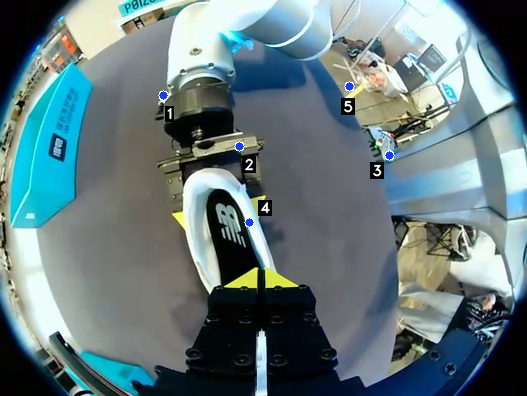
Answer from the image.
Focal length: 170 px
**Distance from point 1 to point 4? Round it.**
Straight line: 12 inches.

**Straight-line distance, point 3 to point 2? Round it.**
Around 30 inches.

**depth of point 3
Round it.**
Roughly 25 inches from the viewpoint.

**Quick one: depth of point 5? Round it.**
Somewhere near 51 inches.

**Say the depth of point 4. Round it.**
Somewhere near 7 inches.

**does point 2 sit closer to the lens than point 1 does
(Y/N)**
Y

